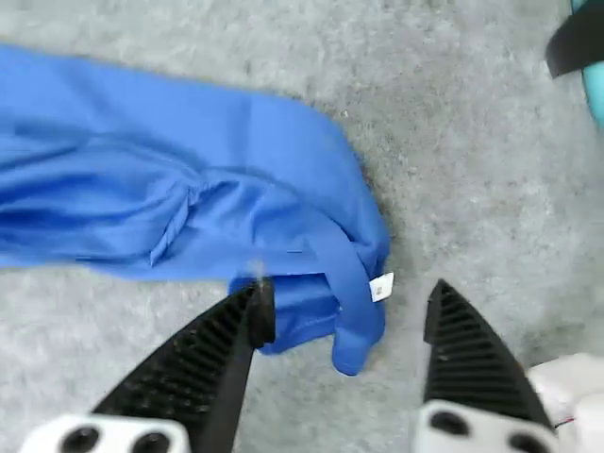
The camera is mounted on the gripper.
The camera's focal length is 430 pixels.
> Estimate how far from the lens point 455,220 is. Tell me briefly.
Looks like 289 millimetres.
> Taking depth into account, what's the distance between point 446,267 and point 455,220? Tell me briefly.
About 32 millimetres apart.
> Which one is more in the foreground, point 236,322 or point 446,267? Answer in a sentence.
Point 236,322 is closer.
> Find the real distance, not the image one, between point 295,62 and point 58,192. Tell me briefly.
166 millimetres or so.
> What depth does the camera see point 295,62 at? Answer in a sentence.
Point 295,62 sits about 282 millimetres away.
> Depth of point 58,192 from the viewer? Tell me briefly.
249 millimetres, roughly.
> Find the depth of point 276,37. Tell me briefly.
281 millimetres or so.
